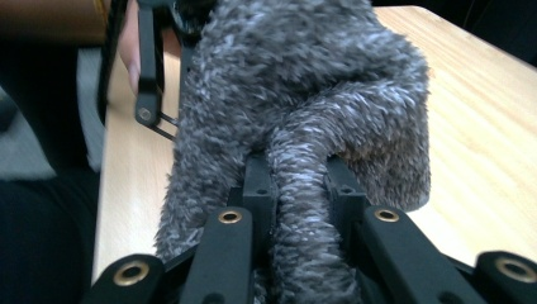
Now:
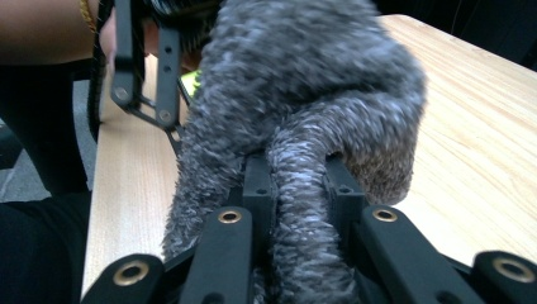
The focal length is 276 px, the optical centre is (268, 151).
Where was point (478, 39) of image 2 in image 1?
[490, 36]
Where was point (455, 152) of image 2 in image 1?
[464, 156]
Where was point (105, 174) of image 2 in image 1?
[115, 158]
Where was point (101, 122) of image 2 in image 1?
[110, 103]
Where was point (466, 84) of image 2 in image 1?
[479, 86]
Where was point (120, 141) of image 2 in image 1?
[130, 124]
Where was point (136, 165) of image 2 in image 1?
[146, 150]
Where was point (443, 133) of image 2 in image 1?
[453, 136]
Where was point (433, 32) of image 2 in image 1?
[449, 28]
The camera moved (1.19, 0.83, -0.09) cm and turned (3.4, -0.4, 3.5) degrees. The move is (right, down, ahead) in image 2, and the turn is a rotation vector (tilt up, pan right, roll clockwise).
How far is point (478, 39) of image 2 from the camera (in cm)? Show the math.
Match in image 1: (490, 36)
Lens distortion: small
With the camera's turn undone = (490, 36) rotated by (-3.4, 0.4, -3.5) degrees = (481, 41)
Shift in x = 481 − 478 = 3 px, too small to triangulate
Estimated depth ≈ 111.6 cm
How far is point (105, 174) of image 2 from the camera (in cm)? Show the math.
Match in image 1: (115, 158)
Lens distortion: small
With the camera's turn undone = (115, 158) rotated by (-3.4, 0.4, -3.5) degrees = (118, 184)
Shift in x = 118 − 105 = 13 px
Pixels from centre = 118 − 268 = -150 px
Depth = (focal length × move right − pixels from centre × move ahead) / shift = (276 × 1.19 − (-150) × (-0.09)) / 13 = (328.44 − 13.5) / 13 = 314.94 / 13 = 24.2 cm
